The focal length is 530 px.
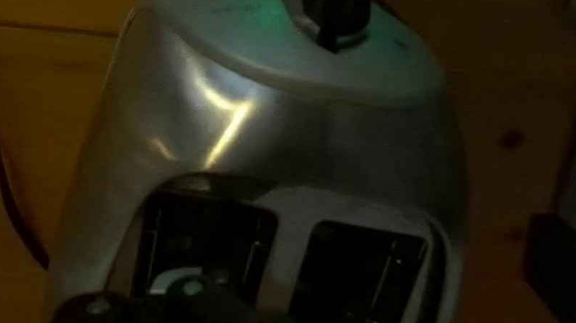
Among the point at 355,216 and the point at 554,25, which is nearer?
the point at 355,216

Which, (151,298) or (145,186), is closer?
(151,298)

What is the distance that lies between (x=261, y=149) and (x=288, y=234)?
0.107ft

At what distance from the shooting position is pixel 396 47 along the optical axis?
6.63 inches

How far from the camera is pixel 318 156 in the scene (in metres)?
0.146

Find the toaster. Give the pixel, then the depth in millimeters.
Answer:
(270, 98), 146 millimeters

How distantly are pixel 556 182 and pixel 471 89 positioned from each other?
9.7 centimetres

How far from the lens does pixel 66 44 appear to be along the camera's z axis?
300 millimetres

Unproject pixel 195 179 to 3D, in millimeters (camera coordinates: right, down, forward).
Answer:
(-26, 5, 149)

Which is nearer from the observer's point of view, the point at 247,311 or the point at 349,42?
the point at 247,311

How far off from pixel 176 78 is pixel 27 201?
22.6 cm

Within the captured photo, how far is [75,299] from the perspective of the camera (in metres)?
0.107

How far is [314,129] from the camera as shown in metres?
0.146

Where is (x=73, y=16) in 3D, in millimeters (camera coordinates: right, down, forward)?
(-119, -81, 294)

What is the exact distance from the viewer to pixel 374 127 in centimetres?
15.1

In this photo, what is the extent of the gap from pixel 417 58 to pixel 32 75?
231 millimetres

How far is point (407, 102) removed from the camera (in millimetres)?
154

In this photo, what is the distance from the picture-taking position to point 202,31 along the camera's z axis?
0.515 feet
